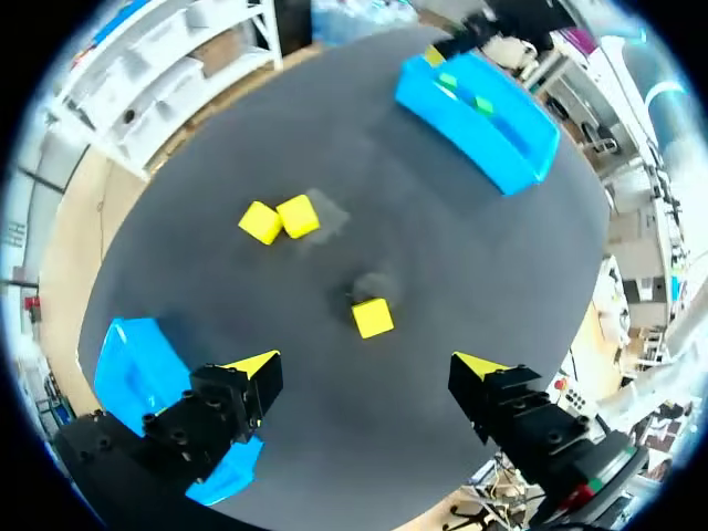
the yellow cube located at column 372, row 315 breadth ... 30mm
